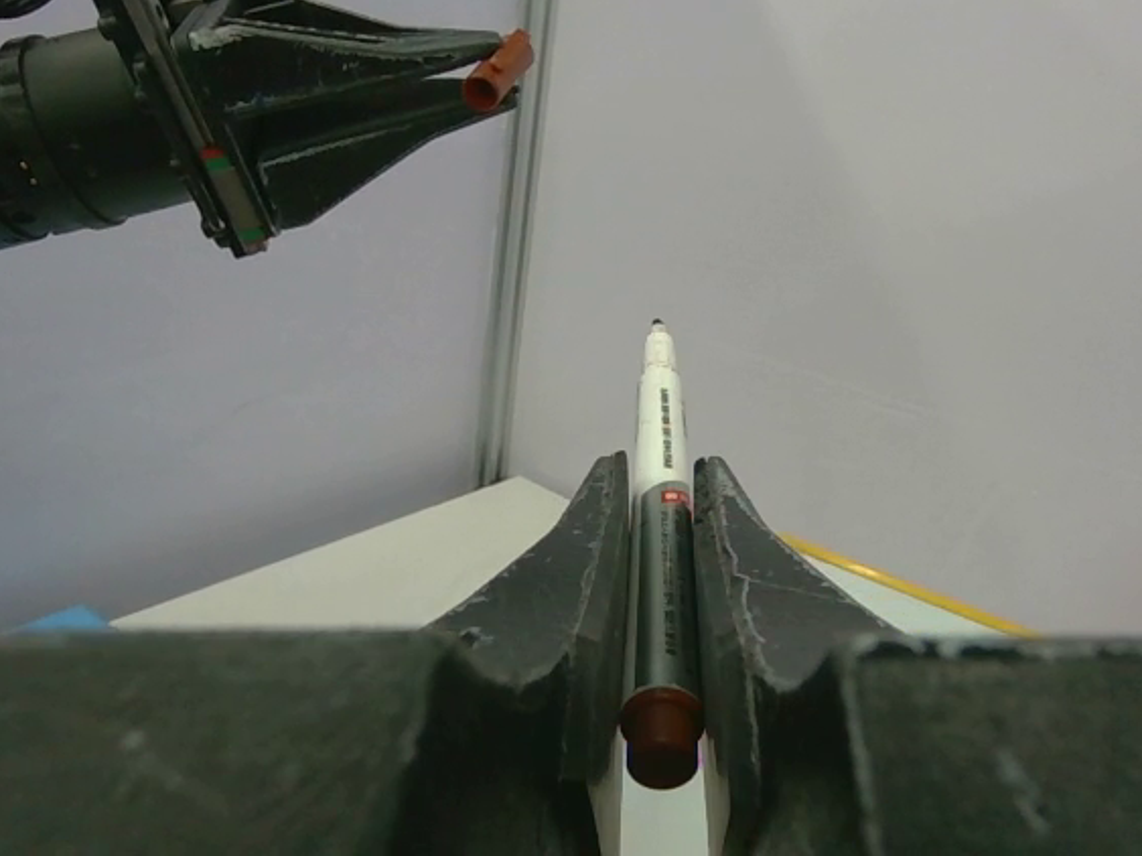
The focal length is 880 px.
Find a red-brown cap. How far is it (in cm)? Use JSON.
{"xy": [662, 712], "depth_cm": 9.8}
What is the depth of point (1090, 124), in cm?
68.0
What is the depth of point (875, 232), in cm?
79.0
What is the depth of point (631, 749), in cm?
9.6
